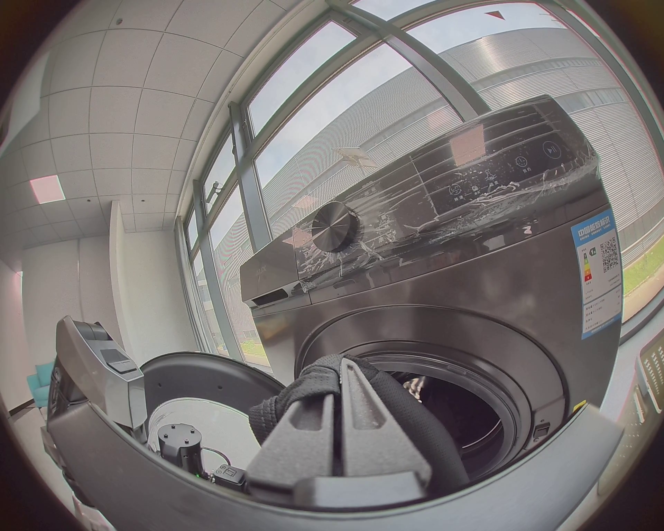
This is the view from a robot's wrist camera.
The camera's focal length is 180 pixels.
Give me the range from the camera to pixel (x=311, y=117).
The depth is 102.8 centimeters.
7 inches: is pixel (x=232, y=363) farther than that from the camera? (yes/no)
yes
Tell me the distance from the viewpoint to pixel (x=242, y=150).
139.5 centimeters or so.
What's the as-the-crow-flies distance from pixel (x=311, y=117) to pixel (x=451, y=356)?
Best guess: 145.4 centimeters.
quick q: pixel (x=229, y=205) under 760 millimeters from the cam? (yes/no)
no
